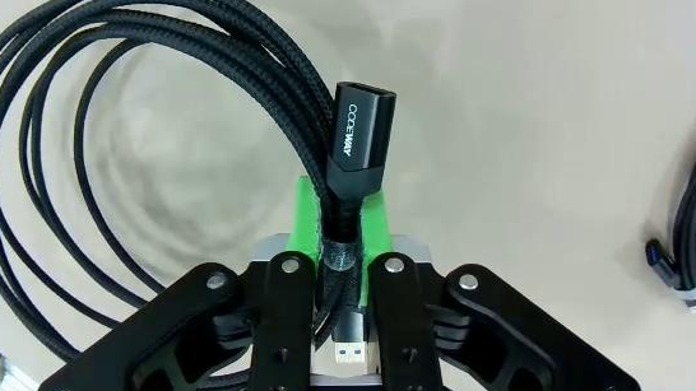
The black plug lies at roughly 5 inches from the camera.
